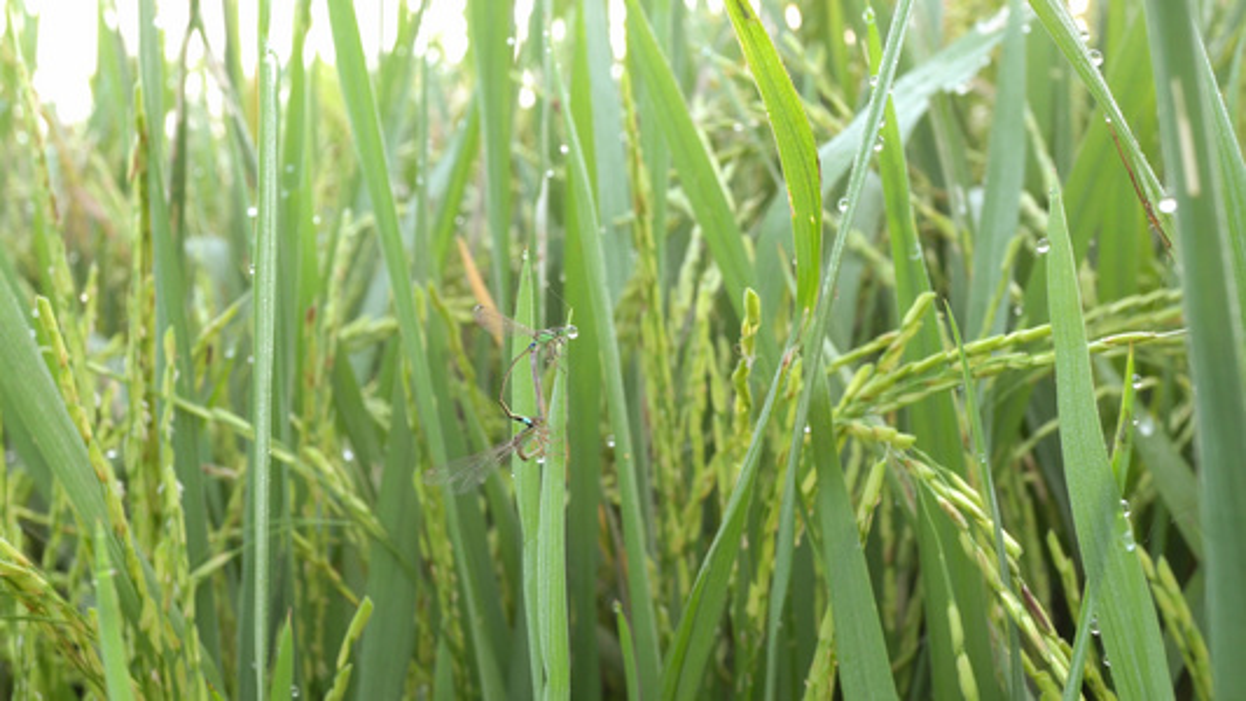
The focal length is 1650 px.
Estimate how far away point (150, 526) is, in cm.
27.2
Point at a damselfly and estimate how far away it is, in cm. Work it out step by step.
Location: (492, 459)
Edge pixels: (428, 482), (543, 431)
Apparent size = √((543 − 428)² + (482 − 431)²) = 126 px
Actual size ≈ 2.1 cm
Depth = focal length × actual size / apparent size = 1650 × 2.1 / 126 = 27.5 cm
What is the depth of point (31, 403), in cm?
24.5
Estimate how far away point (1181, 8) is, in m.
0.18
